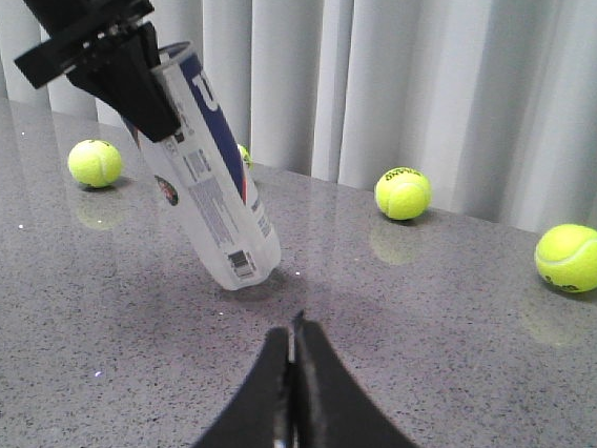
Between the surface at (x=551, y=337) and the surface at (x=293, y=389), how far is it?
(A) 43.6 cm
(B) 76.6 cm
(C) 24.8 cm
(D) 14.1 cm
A

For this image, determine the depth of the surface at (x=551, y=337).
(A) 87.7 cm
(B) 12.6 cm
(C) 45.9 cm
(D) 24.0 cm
C

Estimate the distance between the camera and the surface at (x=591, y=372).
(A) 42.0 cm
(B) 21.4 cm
A

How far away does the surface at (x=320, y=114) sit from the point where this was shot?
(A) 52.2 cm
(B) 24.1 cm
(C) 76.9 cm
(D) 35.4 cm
C

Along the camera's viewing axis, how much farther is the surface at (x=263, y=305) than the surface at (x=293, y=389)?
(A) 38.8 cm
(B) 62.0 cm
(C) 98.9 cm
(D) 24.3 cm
A

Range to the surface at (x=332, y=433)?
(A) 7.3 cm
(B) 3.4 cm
A

